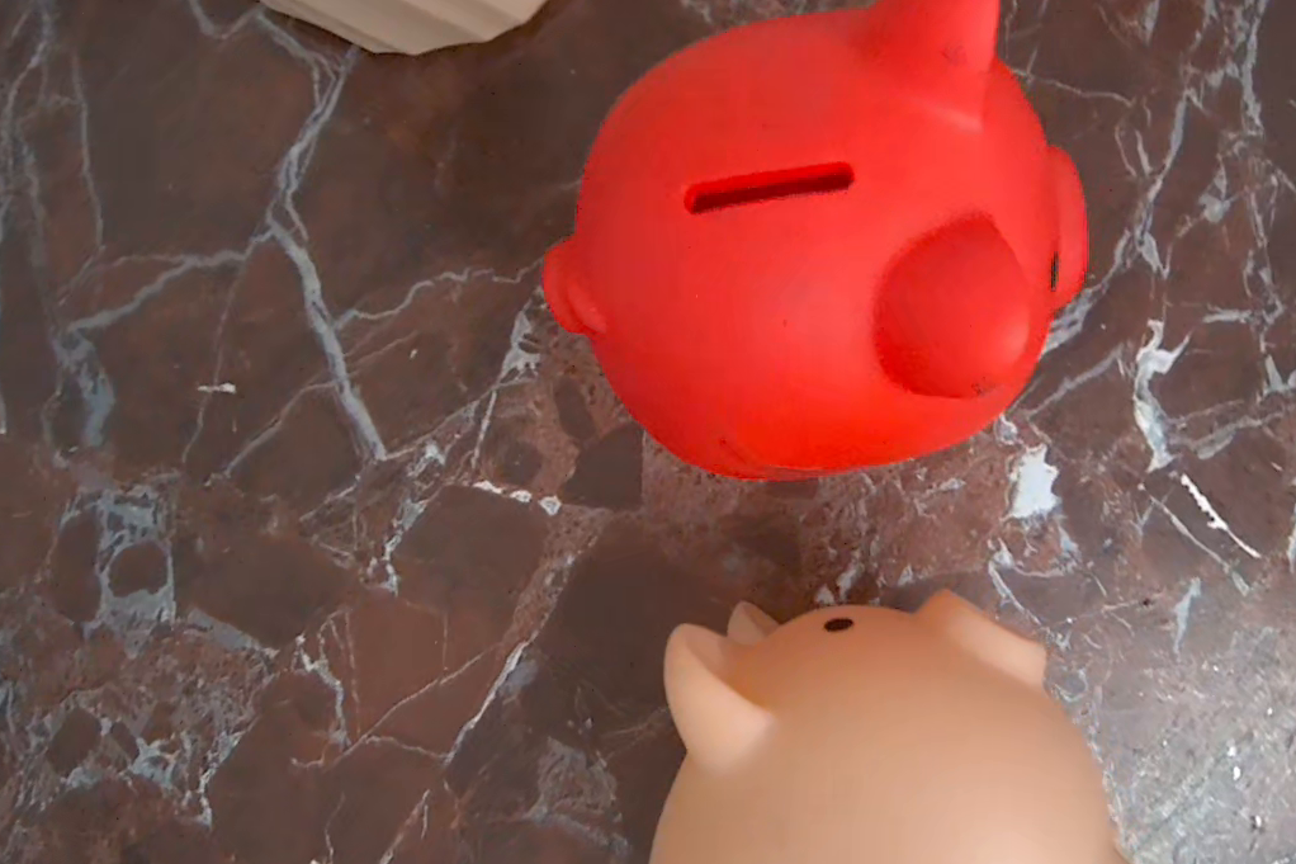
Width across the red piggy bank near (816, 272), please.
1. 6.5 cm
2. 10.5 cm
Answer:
2
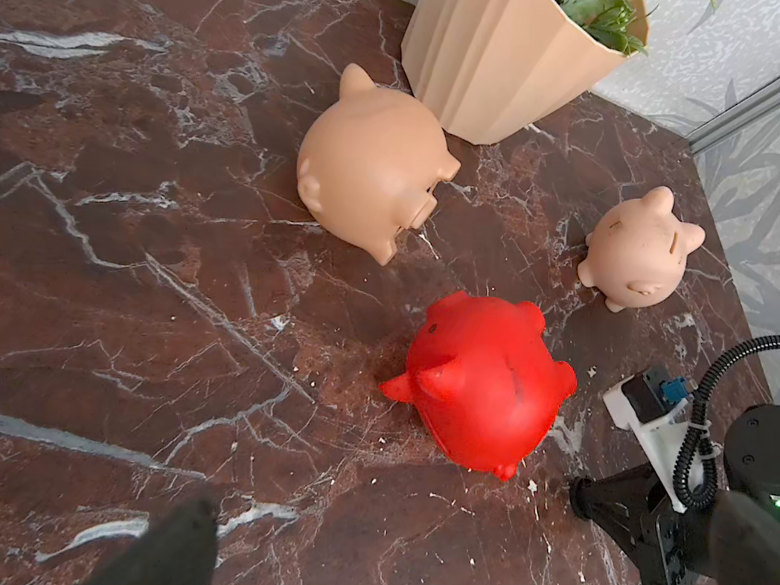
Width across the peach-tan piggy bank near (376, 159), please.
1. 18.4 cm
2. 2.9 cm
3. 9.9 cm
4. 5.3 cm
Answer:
3
